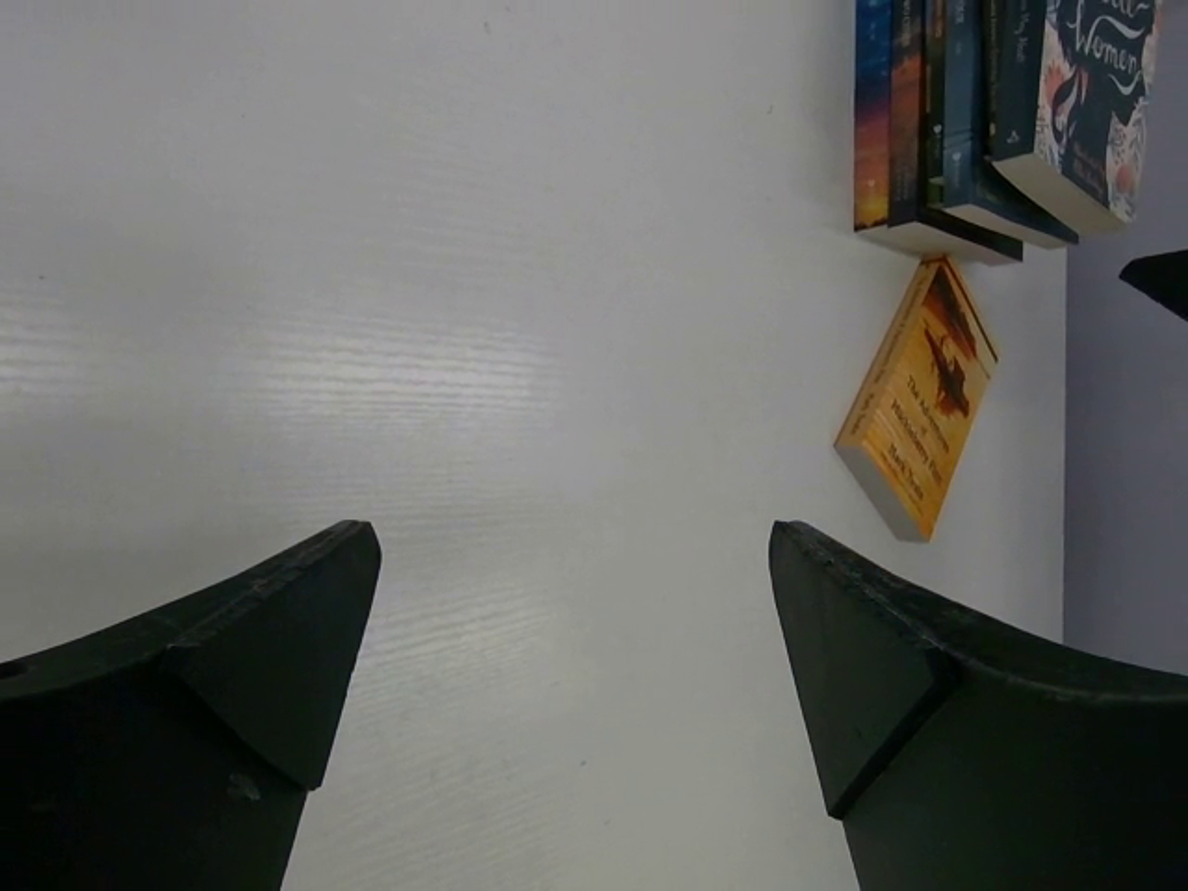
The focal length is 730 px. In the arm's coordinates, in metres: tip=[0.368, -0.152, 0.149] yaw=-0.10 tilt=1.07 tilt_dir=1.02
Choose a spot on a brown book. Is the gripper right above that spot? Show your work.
Brown book: pixel (901, 440)
Going straight down, the gripper lands at: (341, 510)
Gap right in the image ~ 0.352 m
Gap up in the image ~ 0.031 m
Image right, in the arm's axes = (cos(yaw), sin(yaw)) = (cos(-0.10), sin(-0.10)) = (0.995, -0.100)
Image up, in the arm's axes = (-sin(yaw), cos(yaw)) = (0.100, 0.995)
Move = gap right * image right + gap up * image up = 0.352 * (0.995, -0.100) + 0.031 * (0.100, 0.995) = (0.353, -0.004) m
New position = tip + move = (0.368, -0.152) + (0.353, -0.004) = (0.721, -0.156) m
Length of the move = sqrt(0.353**2 + (-0.004)**2) = 0.353 m
Lined up (within 0.02 m)? 0.353 >= 0.02, so no
